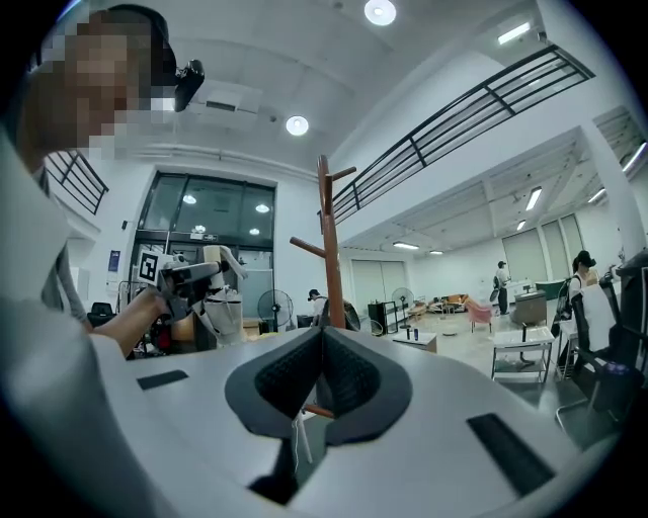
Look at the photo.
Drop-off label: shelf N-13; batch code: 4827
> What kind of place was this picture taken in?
It was taken indoors, in a large white room with a high ceiling and an upper level.
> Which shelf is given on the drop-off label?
The drop-off label gives shelf N-13.
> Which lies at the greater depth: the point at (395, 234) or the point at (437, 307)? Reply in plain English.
Of the point at (395, 234) and the point at (437, 307), the one sitting further away is the point at (437, 307).
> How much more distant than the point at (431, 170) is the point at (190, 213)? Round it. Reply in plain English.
The point at (190, 213) is farther from the camera than the point at (431, 170) by 132 centimeters.
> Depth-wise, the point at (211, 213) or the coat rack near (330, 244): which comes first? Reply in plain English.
Of the point at (211, 213) and the coat rack near (330, 244), the camera is closer to the coat rack near (330, 244).
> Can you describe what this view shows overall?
A wooden stand with short pegs rises behind the dark gripper jaws in a bright, white-walled hall. A person in a cap with a blurred face is close by on the left, next to some robotic equipment. Farther back there are other people, chairs, fans and an upper level with a black railing.
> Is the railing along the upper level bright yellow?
No, the railing along the upper level is black.
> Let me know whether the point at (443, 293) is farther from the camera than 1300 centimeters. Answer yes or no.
no
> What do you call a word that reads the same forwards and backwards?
A palindrome
